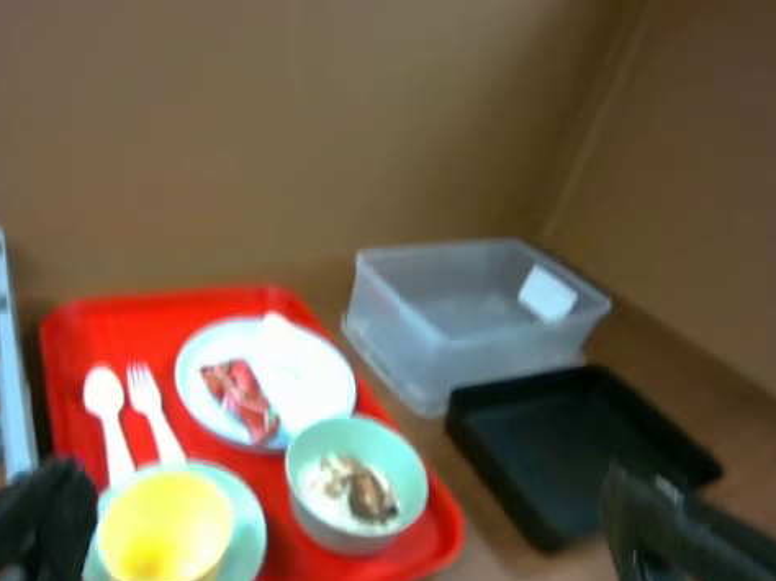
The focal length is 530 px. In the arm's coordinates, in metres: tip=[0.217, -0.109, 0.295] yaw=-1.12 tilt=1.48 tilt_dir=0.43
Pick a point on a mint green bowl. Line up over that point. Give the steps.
Mint green bowl: pixel (356, 436)
Where the gripper would land: below the picture
Offset right in the picture ~ 0.074 m
Offset up in the picture ~ 0.284 m
Picture right, in the arm's axes = (cos(yaw), sin(yaw)) = (cos(-1.12), sin(-1.12)) = (0.436, -0.900)
Picture up, in the arm's axes = (-sin(yaw), cos(yaw)) = (0.900, 0.436)
Move = offset right * picture right + offset up * picture up = 0.074 * (0.436, -0.900) + 0.284 * (0.900, 0.436) = (0.288, 0.057) m
Target = tip + move = (0.217, -0.109) + (0.288, 0.057) = (0.505, -0.052) m
Distance to move = sqrt(0.288**2 + 0.057**2) = 0.294 m
Lined up before the move (within 0.02 m)? 0.294 >= 0.02, so no
